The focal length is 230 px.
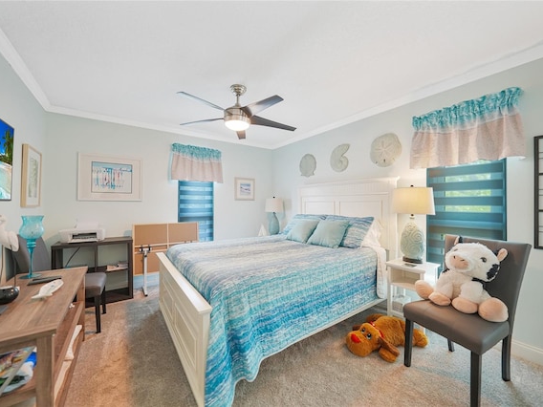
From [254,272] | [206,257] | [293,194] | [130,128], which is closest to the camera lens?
[254,272]

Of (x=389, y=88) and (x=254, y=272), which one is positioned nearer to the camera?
(x=254, y=272)

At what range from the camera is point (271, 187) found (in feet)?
17.0

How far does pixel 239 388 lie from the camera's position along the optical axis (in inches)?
64.9

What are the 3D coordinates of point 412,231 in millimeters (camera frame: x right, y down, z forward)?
(1517, 302, 2511)

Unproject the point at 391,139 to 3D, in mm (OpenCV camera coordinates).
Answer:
(1540, -829, 2995)

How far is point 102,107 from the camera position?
3.16 metres

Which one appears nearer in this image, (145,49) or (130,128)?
(145,49)

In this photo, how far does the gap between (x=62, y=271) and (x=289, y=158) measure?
379 cm

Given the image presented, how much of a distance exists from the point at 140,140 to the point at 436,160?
161 inches

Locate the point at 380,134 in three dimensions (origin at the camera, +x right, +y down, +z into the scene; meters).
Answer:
(1.46, -0.93, 3.13)

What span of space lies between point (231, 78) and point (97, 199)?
265cm

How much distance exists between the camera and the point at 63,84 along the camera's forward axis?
2.56 metres

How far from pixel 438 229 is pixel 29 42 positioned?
4255mm

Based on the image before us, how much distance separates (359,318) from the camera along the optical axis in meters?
2.65

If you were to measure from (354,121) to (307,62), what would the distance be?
61.7 inches

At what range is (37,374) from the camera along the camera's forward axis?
1.11 m

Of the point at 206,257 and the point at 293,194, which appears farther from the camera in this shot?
the point at 293,194

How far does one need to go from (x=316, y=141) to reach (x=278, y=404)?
11.8 feet

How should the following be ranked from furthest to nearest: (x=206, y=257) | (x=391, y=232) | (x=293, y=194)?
(x=293, y=194) > (x=391, y=232) > (x=206, y=257)

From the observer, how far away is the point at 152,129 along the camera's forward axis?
3.80 m

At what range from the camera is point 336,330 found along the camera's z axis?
2411 millimetres

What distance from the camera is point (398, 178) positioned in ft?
9.50
